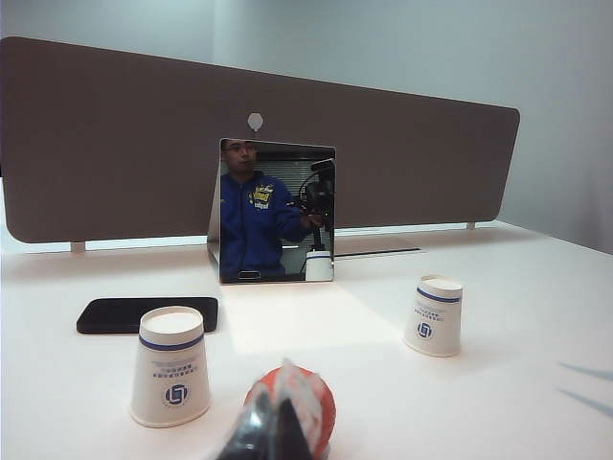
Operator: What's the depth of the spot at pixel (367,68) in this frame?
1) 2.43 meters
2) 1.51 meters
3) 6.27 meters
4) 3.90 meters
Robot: 1) 2.43 meters
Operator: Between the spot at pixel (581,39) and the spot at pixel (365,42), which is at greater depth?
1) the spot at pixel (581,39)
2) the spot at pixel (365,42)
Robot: 2) the spot at pixel (365,42)
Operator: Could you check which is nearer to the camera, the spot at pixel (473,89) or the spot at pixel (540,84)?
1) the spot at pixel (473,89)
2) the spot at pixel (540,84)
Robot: 2) the spot at pixel (540,84)
